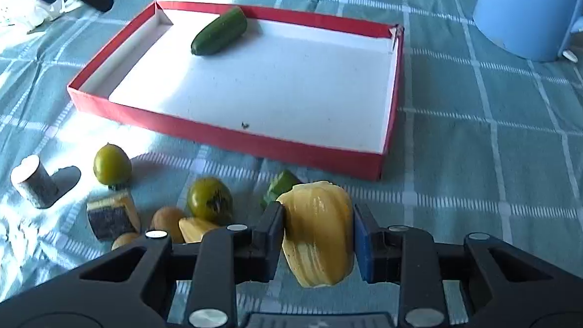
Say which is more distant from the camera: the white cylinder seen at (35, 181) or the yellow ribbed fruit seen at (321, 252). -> the white cylinder
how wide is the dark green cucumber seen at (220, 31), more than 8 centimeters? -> no
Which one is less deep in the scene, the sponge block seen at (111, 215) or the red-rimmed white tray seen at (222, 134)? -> the sponge block
